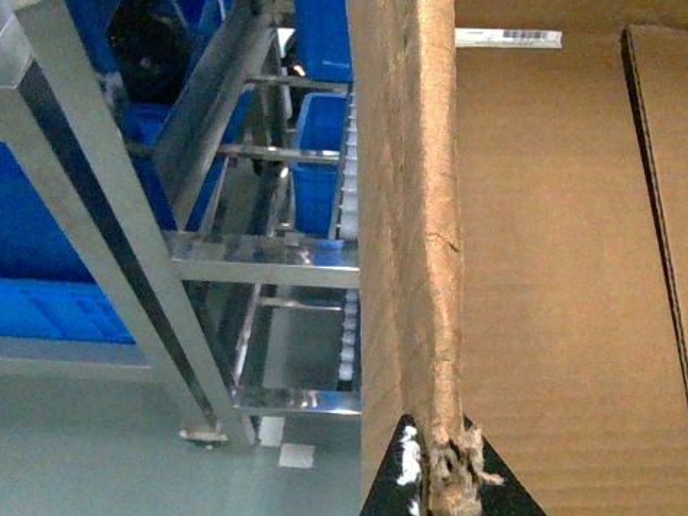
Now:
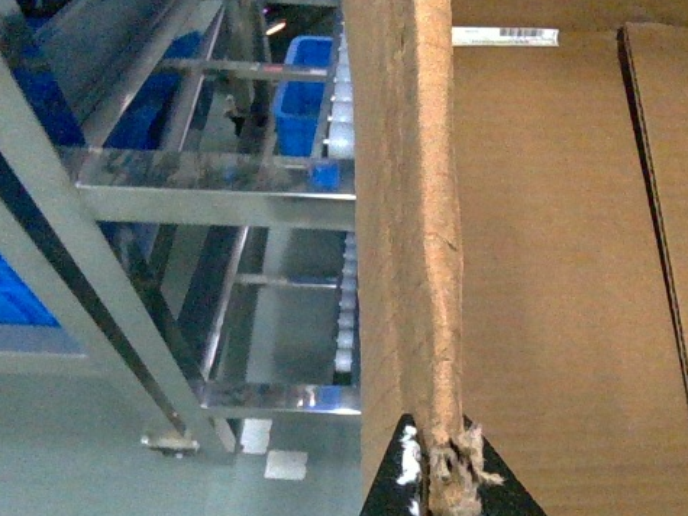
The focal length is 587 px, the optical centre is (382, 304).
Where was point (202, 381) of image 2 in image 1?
[234, 387]
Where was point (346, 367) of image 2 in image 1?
[349, 376]
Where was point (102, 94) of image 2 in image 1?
[180, 185]
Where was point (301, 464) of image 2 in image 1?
[309, 455]
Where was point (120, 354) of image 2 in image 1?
[177, 366]
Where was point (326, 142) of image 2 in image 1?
[338, 223]
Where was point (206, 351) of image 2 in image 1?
[237, 362]
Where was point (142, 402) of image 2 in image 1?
[186, 402]
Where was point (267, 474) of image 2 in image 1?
[281, 463]
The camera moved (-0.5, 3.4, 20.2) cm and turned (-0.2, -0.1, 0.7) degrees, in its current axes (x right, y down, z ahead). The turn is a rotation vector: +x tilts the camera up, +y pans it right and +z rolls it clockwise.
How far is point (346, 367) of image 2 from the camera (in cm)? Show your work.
In image 1: (349, 376)
Lens distortion: small
Without the rotation = (349, 376) rotated by (0.2, 0.1, -0.7) degrees = (351, 374)
Parallax in y = 374 − 367 = 7 px, too small to triangulate
Depth by eye ≈ 79.4 cm
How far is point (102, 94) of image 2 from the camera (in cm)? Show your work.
In image 1: (180, 185)
Lens distortion: small
Without the rotation = (180, 185) rotated by (0.2, 0.1, -0.7) degrees = (180, 185)
Parallax in y = 185 − 94 = 91 px
Pixels from centre = 185 − 304 = -119 px
Depth = (focal length × move down − pixels from centre × move ahead) / parallax = (587 × 3.4 − (-119) × 20.2) / 91 = (1995.8 − (-2403.8)) / 91 = 4399.6 / 91 = 48.3 cm
